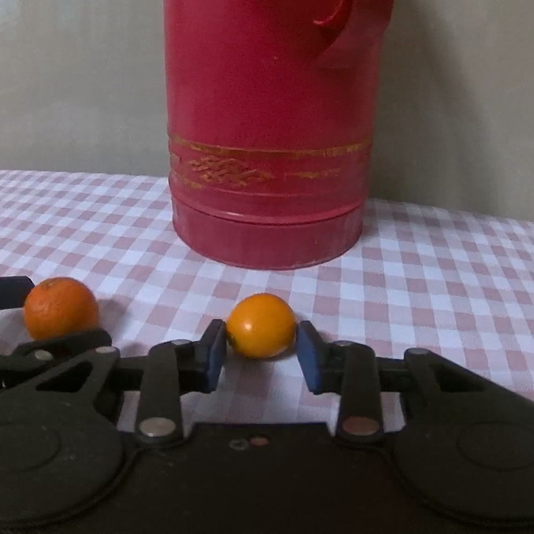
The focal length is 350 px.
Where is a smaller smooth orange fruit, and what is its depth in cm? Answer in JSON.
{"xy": [261, 325], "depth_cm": 13.5}
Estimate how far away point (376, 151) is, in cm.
31.2
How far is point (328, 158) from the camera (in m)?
0.193
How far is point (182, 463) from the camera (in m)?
0.047
